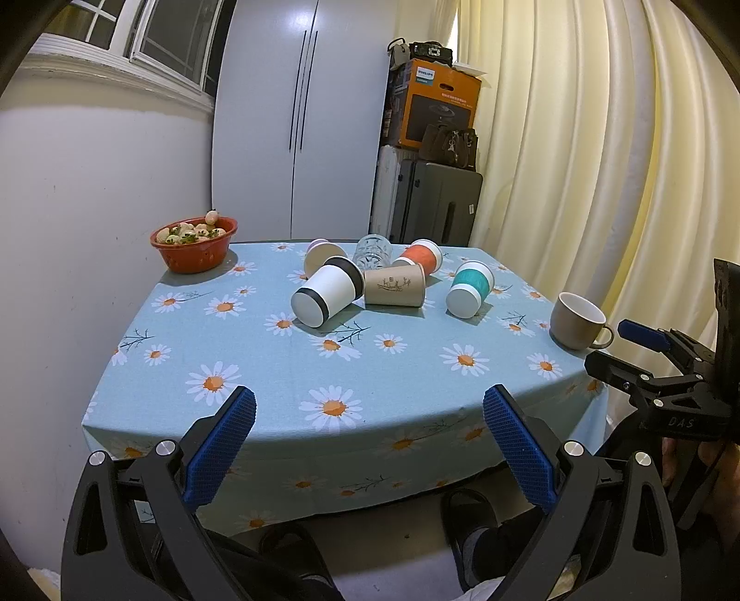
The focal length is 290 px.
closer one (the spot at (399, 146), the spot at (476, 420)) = The spot at (476, 420).
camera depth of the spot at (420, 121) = 127.6 cm.
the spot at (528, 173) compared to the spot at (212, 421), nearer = The spot at (212, 421).
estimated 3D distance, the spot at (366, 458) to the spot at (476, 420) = 13.4 cm.
